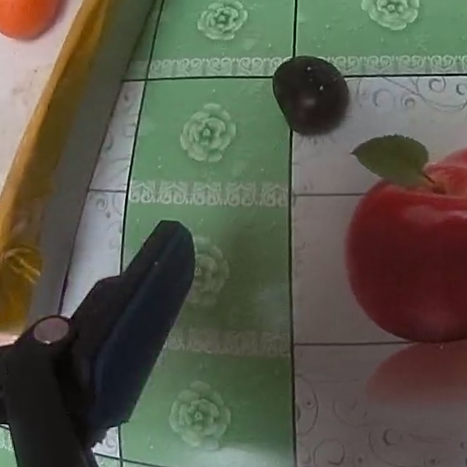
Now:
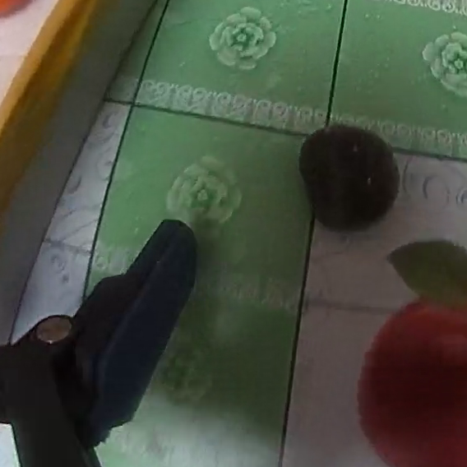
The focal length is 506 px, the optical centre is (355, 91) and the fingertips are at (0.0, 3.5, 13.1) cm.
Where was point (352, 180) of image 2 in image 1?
[314, 96]
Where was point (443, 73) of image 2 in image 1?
[379, 16]
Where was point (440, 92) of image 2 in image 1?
[378, 30]
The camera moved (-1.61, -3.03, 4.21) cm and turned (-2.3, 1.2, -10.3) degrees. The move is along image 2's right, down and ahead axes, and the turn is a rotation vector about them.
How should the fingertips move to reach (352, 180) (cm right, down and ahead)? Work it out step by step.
Match in image 1: (314, 96)
Lens distortion: small
Without the rotation = (314, 96) rotated by (2.3, -1.2, 10.3) degrees = (305, 67)
Disparity in y = 67 - 180 = -113 px
Pixels from centre = 67 - 91 = -24 px
Depth = (focal length * move down - pixels from centre * move ahead) / disparity = (506 * (-3.03) - (-24) * 4.21) / (-113) = (-1533.18 - (-101.04)) / (-113) = -1432.14 / (-113) = 12.7 cm
Right of the camera = (x - centre x) * depth / focal length = (352 - 355) * 12.7 / 506 = -0.1 cm
Down from the camera = (y - centre y) * depth / focal length = (180 - 91) * 12.7 / 506 = 2.2 cm
Offset = (right, down, depth) - fingertips = (-0.1, 2.2, 12.7) - (0.0, 3.5, 13.1) = (-0.1, -1.3, -0.4) cm
Between the fingers? maybe
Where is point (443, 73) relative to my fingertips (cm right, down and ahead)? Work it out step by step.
Match in image 1: (379, 16)
Lens distortion: small
Without the rotation = (379, 16) rotated by (2.3, -1.2, 10.3) degrees = (383, 0)
Disparity in y = 0 - 73 = -73 px
Pixels from centre = 0 - 91 = -91 px
Depth = (focal length * move down - pixels from centre * move ahead) / disparity = (506 * (-3.03) - (-91) * 4.21) / (-73) = (-1533.18 - (-383.11)) / (-73) = -1150.07 / (-73) = 15.8 cm
Right of the camera = (x - centre x) * depth / focal length = (443 - 355) * 15.8 / 506 = 2.7 cm
Down from the camera = (y - centre y) * depth / focal length = (73 - 91) * 15.8 / 506 = -0.6 cm
Offset = (right, down, depth) - fingertips = (2.7, -0.6, 15.8) - (0.0, 3.5, 13.1) = (2.7, -4.1, 2.7) cm
Between the fingers? no
